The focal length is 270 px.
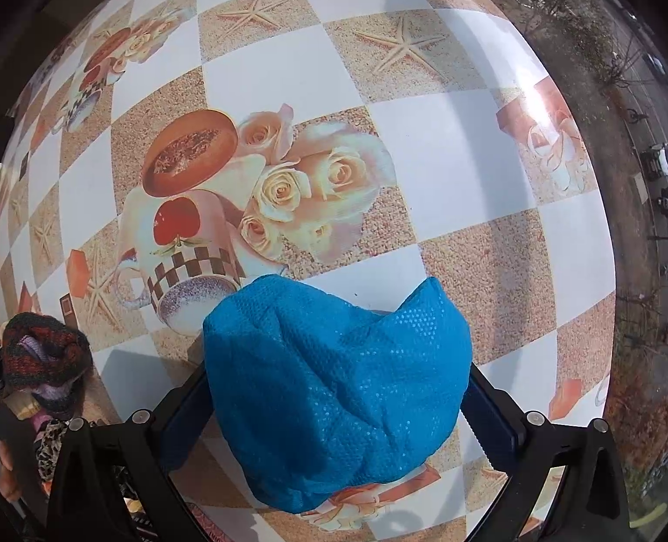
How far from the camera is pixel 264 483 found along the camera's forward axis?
0.213 ft

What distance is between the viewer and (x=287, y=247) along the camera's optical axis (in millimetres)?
105

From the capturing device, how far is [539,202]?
0.325 ft

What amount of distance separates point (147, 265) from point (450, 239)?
137 mm

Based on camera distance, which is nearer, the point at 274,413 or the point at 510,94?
the point at 274,413

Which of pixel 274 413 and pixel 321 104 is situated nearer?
pixel 274 413

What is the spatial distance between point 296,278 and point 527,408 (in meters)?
0.143

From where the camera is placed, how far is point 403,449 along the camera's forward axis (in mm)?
60

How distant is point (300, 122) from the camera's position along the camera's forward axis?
0.101 meters

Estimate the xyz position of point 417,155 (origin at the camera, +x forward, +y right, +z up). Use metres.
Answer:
(0.101, 0.035, 0.048)

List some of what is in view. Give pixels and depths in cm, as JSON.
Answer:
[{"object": "blue dotted cloth", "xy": [339, 390], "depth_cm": 6.0}]

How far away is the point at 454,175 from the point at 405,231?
0.110ft

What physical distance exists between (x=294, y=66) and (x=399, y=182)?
0.075 metres

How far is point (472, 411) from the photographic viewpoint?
0.082 meters

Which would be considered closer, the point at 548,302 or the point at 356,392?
the point at 356,392

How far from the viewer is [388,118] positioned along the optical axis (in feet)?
0.328

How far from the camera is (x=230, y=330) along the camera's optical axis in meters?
0.073

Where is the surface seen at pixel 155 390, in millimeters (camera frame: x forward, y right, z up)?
(112, -98, -64)
